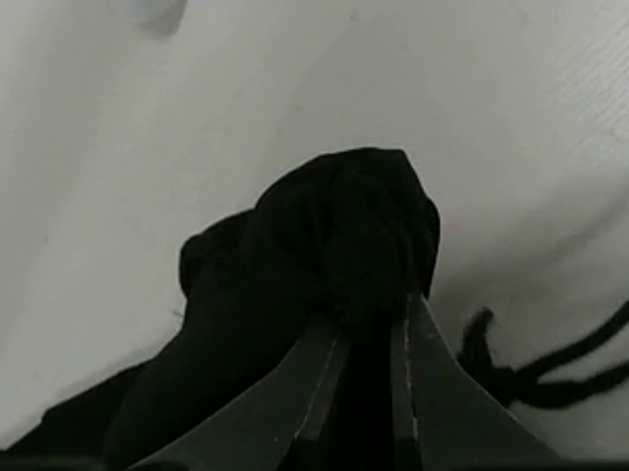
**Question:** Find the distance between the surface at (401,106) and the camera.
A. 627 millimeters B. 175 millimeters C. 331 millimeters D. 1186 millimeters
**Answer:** C.

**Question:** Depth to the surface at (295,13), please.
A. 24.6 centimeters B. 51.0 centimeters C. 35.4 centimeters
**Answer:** C.

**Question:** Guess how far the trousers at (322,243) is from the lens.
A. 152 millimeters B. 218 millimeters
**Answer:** A.

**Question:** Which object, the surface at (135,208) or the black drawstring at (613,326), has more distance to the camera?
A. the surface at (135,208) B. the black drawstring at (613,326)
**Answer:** A.

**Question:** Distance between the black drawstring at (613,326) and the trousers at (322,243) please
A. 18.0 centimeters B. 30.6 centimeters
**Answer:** A.

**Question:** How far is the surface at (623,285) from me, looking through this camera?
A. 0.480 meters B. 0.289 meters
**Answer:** B.

